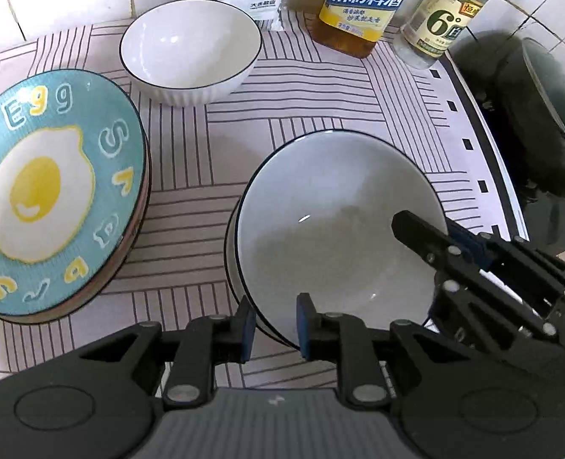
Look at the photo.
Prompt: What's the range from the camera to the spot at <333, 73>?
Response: About 0.309 m

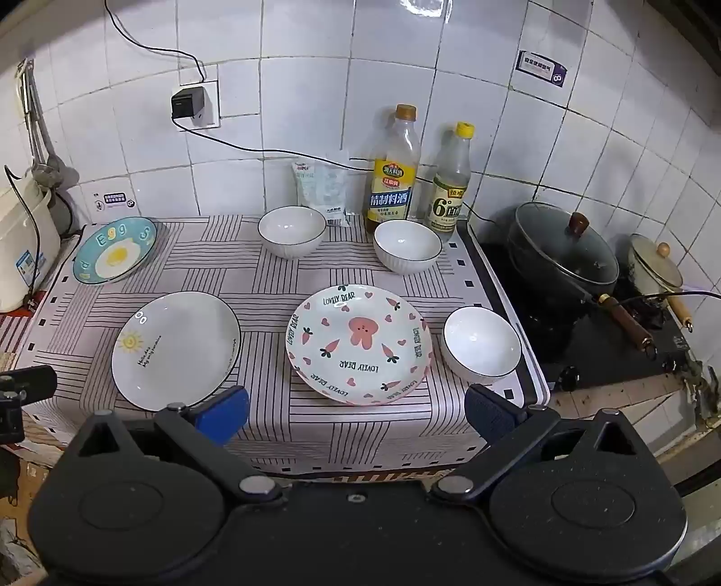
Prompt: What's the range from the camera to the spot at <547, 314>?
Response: About 0.592 m

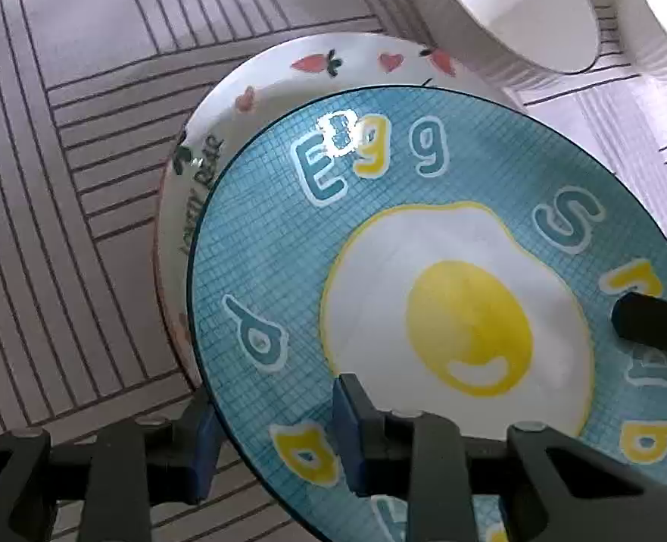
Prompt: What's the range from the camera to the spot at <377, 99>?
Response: About 0.205 m

